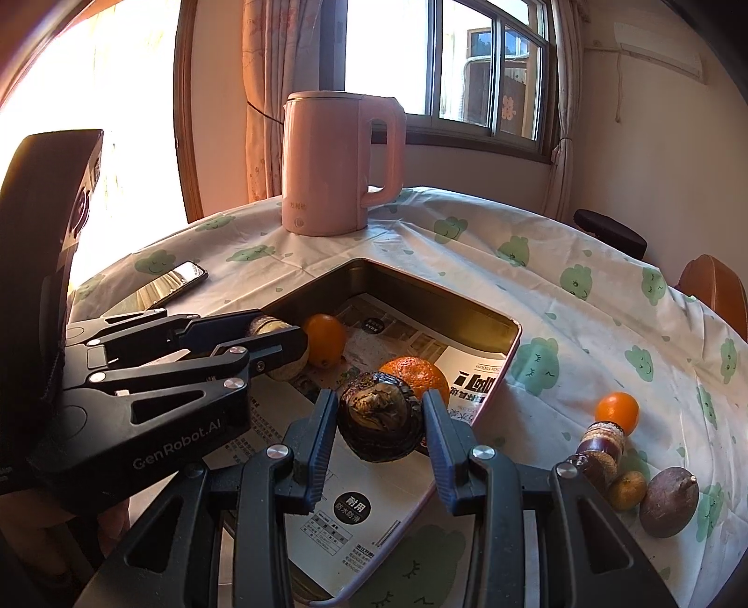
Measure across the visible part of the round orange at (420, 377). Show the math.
Actual span ≈ 3.8 cm
Endpoints: (394, 359), (448, 397)
Span in the image = √((448 − 394)² + (397 − 359)²) = 66 px
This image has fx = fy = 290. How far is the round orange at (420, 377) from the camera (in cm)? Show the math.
Distance from the camera = focal length × actual span ÷ span in the image = 290 × 3.8 ÷ 66 = 16.7 cm
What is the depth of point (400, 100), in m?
1.07
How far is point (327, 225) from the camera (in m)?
0.39
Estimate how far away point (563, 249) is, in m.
0.31
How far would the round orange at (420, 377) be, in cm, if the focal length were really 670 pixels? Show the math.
Distance from the camera = focal length × actual span ÷ span in the image = 670 × 3.8 ÷ 66 = 38.6 cm
